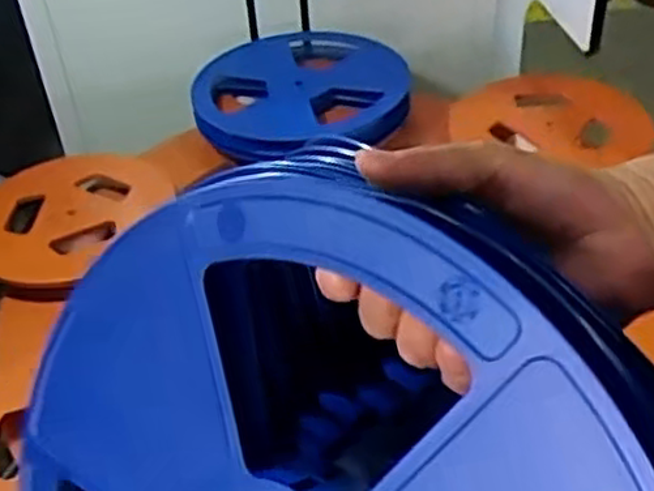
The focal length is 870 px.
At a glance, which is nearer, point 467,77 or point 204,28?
point 204,28

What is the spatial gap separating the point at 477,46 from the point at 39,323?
41.14 inches

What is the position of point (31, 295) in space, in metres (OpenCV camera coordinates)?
(-0.371, 0.063, 1.083)

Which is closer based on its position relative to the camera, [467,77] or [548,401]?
[548,401]

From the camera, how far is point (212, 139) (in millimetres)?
1262

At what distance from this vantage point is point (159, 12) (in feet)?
4.863

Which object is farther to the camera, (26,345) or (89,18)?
(89,18)

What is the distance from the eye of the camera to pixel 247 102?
132.7 centimetres

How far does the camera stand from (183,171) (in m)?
1.239

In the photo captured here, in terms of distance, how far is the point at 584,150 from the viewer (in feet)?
3.944

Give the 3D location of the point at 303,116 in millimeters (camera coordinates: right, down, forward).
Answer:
(-34, -186, 1258)

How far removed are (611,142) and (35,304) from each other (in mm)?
785

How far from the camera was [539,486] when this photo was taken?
0.900 feet

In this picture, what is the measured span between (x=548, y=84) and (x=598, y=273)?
1.054m

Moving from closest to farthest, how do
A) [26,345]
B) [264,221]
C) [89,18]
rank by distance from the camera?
[264,221], [26,345], [89,18]

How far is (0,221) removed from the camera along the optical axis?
3.698 feet

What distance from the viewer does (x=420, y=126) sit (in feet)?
4.268

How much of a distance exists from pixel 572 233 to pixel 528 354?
0.269ft

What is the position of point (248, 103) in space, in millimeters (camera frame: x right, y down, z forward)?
(-118, -214, 1313)

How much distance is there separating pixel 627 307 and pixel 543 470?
86 mm

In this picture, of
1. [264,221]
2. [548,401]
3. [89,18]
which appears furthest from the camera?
[89,18]

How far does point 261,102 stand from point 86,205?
12.10 inches

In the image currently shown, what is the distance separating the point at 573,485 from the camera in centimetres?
26.8
